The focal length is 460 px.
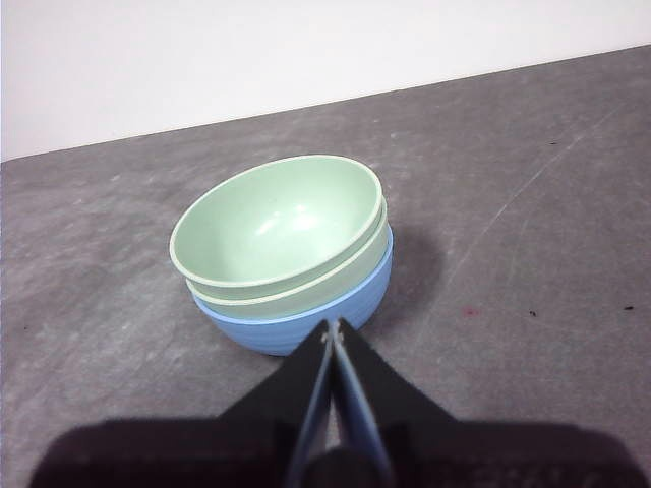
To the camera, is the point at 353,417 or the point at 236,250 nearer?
the point at 353,417

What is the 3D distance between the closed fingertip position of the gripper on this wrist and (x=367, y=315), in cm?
14.7

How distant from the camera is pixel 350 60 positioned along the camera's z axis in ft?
2.332

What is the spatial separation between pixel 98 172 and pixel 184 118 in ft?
0.576

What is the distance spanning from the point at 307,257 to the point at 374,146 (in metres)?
0.248

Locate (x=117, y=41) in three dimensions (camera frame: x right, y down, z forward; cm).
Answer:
(-35.3, -33.0, 75.4)

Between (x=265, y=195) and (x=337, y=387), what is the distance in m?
0.250

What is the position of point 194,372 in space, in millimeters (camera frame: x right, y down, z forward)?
(-94, 88, 311)

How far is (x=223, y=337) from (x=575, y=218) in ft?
0.924

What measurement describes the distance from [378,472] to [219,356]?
0.866 feet

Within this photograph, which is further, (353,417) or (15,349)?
(15,349)

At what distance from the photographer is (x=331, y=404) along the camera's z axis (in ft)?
0.407

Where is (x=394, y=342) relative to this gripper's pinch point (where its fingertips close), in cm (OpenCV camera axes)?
(3.9, 3.8, 15.9)

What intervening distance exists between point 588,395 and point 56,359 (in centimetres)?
36.4

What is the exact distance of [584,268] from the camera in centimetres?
30.8

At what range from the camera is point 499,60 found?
67.5 centimetres

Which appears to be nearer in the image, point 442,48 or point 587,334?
point 587,334

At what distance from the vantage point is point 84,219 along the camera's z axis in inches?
23.02

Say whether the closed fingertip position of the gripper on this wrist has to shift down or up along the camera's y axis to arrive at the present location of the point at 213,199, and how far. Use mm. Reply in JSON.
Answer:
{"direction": "up", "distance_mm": 56}

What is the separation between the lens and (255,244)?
363mm

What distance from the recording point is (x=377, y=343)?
0.969 feet

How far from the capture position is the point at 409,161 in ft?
1.671

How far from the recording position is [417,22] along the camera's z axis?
664 mm

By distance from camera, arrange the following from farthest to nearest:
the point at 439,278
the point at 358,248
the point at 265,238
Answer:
the point at 265,238, the point at 439,278, the point at 358,248

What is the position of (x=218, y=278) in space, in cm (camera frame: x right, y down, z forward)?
(-7.8, 2.4, 30.9)

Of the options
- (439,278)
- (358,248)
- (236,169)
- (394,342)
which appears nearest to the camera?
(358,248)

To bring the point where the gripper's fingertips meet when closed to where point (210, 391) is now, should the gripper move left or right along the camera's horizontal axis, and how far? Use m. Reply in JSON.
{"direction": "left", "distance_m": 0.079}
